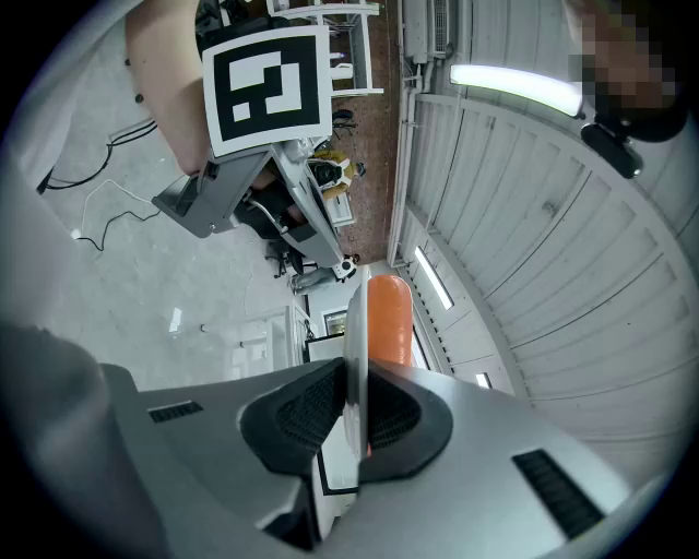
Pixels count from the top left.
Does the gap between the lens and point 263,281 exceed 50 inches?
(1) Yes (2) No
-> 1
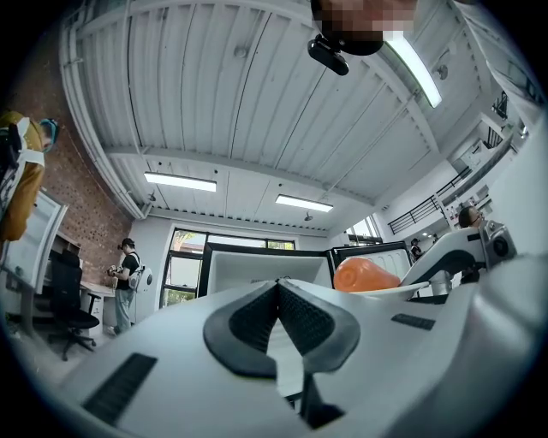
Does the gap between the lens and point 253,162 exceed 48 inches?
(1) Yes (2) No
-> 1
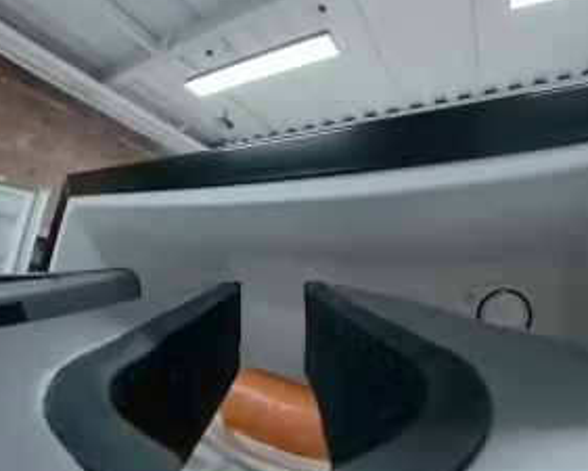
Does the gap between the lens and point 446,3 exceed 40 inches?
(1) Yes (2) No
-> 1
